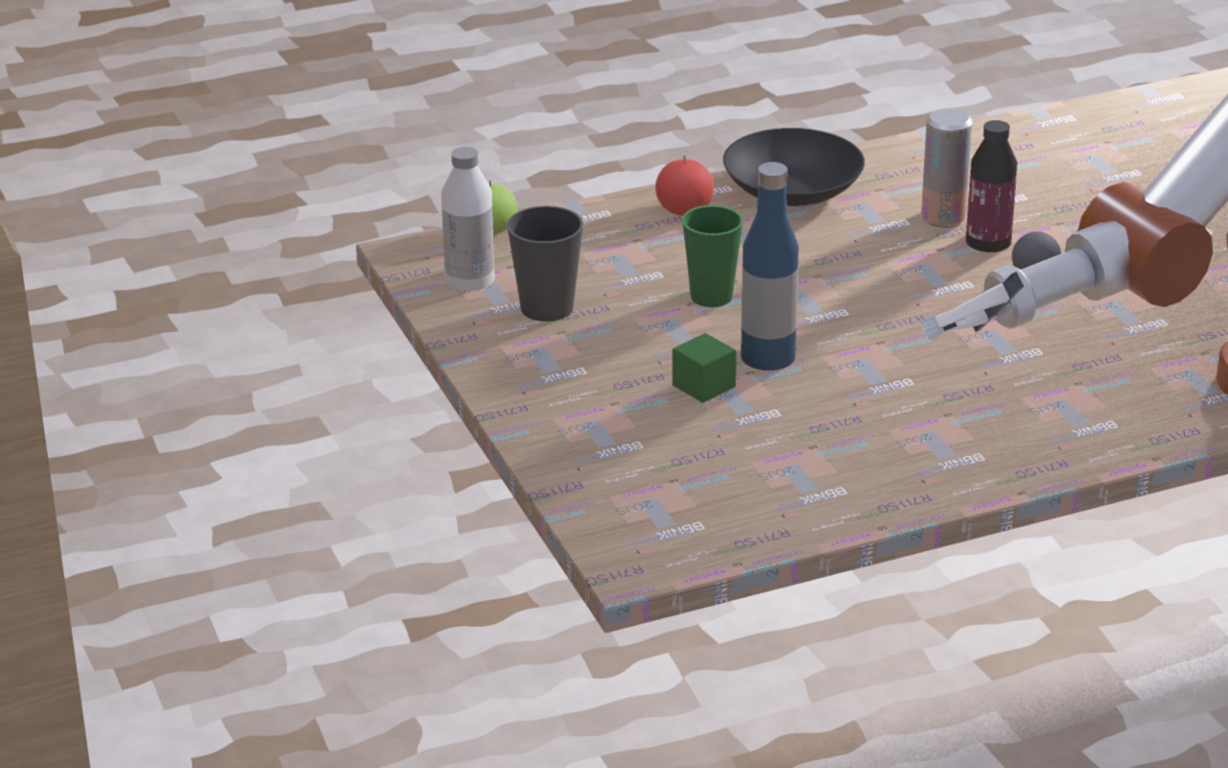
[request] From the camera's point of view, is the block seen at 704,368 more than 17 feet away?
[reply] No
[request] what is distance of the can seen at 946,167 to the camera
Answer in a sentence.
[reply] It's roughly 10.8 feet from the lens.
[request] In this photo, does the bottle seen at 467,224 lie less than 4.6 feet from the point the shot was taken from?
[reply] No
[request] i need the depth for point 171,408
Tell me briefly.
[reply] 15.4 feet or so.
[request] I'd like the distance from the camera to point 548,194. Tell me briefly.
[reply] About 17.4 feet from the camera.
